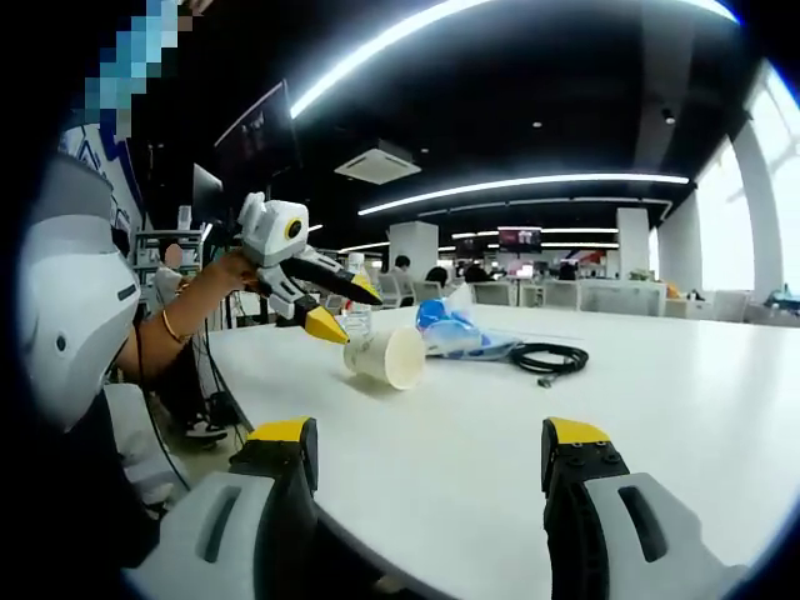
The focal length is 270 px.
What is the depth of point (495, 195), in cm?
472.8
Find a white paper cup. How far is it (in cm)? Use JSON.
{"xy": [390, 356], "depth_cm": 29.3}
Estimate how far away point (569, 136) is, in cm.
279.4
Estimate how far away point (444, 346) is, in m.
0.419
